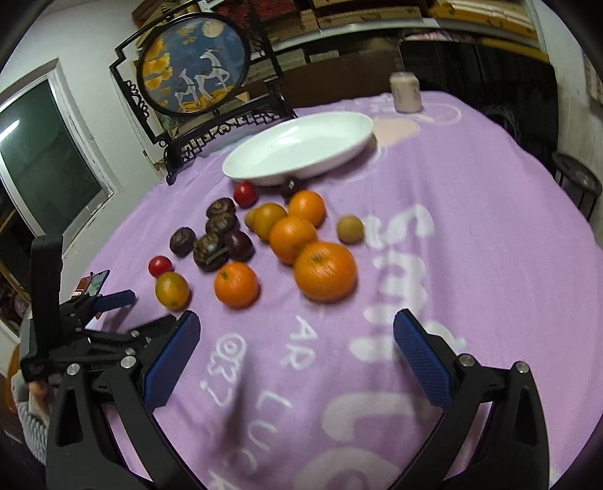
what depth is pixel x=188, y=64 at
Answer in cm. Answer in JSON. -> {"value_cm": 40.2}
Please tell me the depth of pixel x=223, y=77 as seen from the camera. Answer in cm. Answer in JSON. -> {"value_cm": 45.5}
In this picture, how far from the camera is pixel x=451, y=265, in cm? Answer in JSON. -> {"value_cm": 14.4}
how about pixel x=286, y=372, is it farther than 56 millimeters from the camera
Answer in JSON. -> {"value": true}
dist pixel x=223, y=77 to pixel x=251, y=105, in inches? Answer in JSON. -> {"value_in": 4.5}
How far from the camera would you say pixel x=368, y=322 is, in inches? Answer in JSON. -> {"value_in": 5.7}
